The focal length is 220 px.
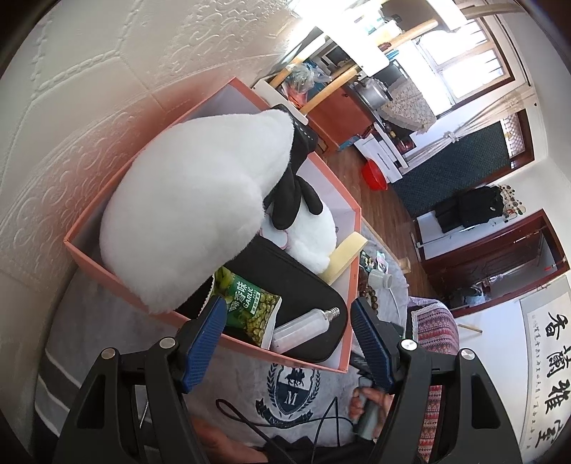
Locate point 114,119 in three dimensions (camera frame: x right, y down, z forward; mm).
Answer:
(-132, -94, 113)

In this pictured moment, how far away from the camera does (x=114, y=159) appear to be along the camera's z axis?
0.516 ft

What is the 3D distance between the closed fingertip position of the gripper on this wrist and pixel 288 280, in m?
0.10

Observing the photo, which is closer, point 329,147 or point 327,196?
point 327,196

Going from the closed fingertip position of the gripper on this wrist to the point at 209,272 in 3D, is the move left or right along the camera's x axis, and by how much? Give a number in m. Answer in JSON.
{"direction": "left", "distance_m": 0.044}

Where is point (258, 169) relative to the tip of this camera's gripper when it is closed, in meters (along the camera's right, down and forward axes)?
(-0.017, -0.083, 0.011)

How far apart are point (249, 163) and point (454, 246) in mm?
2894

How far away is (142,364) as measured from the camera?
0.06 meters

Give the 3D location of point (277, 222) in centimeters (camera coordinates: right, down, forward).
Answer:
(-0.8, -2.0, 23.9)

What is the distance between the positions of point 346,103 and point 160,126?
4.336 ft

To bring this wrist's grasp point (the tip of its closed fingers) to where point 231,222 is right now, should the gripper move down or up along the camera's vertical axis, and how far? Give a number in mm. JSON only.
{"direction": "up", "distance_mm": 44}

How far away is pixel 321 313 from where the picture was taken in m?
0.24

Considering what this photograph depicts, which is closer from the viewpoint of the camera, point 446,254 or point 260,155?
point 260,155

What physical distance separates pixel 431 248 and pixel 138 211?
3.03 meters

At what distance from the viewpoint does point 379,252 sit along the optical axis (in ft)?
2.26

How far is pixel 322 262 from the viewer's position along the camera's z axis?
0.27m

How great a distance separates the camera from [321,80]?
592 mm

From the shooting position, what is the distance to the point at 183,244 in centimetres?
10.7

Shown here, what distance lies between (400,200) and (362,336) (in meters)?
3.00

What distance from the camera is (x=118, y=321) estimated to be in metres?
0.18

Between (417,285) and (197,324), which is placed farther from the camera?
(417,285)

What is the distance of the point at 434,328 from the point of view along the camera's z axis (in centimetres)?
119.4

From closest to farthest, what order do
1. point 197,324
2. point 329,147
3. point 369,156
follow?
point 197,324 → point 329,147 → point 369,156

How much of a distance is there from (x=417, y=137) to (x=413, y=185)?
0.65 metres

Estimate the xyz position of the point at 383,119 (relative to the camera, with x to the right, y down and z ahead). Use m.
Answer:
(0.997, -1.236, 1.833)

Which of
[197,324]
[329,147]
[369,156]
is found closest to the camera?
[197,324]

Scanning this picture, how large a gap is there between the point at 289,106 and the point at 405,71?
194.6 cm
